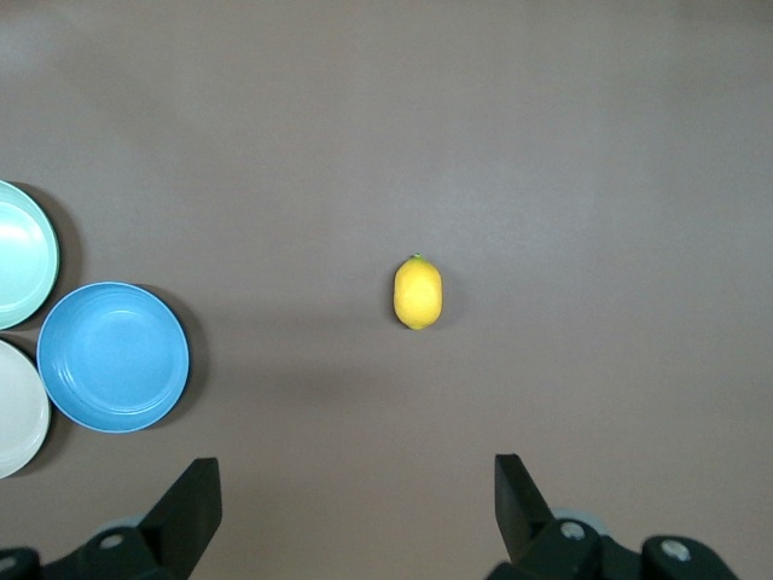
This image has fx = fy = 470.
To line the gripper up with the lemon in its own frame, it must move 3 centimetres up.
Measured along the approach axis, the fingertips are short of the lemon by 40 centimetres.
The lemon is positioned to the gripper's right.
